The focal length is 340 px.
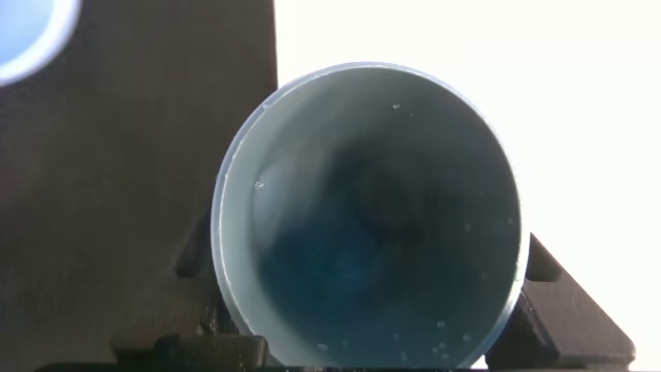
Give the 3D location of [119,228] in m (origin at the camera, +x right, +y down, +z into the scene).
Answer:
(-0.162, 0.030, 0.259)

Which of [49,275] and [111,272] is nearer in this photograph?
[49,275]

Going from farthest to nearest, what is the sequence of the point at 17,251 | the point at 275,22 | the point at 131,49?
the point at 275,22
the point at 131,49
the point at 17,251

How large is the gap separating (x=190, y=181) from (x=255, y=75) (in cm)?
13.4

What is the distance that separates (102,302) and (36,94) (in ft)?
0.525

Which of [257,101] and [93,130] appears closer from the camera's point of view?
[93,130]

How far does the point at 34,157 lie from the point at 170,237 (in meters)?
0.132

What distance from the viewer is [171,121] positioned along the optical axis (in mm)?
279

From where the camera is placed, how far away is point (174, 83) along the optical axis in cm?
27.1

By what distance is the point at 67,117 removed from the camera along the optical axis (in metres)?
0.207

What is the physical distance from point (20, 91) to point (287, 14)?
0.938 feet

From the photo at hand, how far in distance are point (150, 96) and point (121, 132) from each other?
0.117 ft

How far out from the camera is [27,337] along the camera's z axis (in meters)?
0.217

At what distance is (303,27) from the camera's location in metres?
0.405

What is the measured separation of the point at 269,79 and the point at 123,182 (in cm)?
19.9

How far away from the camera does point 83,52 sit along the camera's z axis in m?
0.206

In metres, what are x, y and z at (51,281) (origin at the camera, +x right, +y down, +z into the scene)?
(-0.186, 0.061, 0.222)

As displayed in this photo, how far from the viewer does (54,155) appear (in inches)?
8.11

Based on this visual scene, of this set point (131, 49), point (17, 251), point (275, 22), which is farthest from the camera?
point (275, 22)

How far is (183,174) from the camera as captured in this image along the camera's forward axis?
30.5 centimetres

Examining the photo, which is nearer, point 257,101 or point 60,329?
point 60,329

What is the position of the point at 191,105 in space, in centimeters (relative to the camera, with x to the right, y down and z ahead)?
(-12.0, -7.4, 29.3)

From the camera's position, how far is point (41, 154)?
20.0cm
